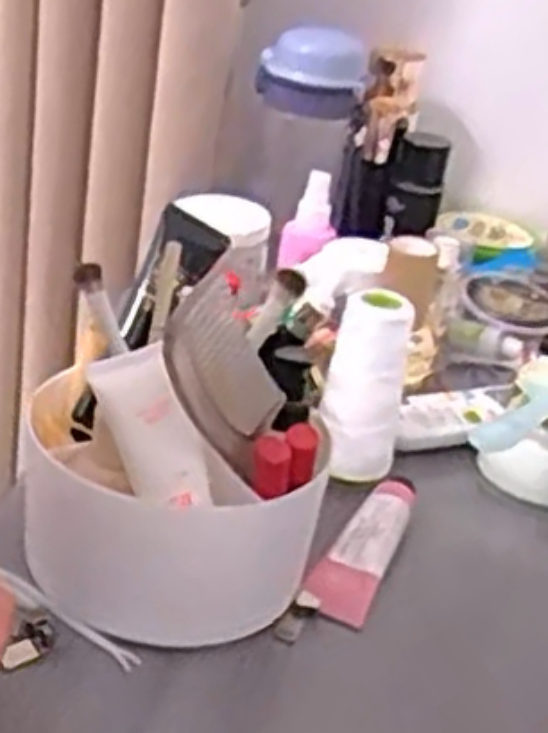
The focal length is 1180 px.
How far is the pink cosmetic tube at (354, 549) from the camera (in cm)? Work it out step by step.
Edges: (391, 478), (327, 619)
Real size ≈ 8.2 cm
Size in the image = √((391 - 327)² + (619 - 478)²) = 155 px
Distance = focal length × real size / size in the image = 1180 × 8.2 / 155 = 62.4 cm
